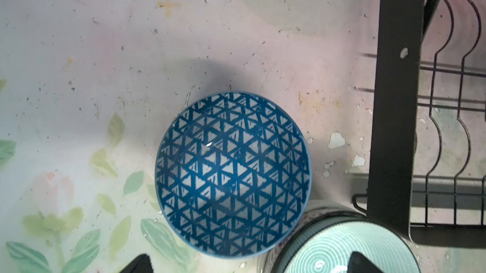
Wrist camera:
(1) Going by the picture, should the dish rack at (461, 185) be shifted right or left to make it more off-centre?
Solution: right
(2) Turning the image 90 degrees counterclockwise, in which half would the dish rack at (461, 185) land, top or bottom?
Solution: top
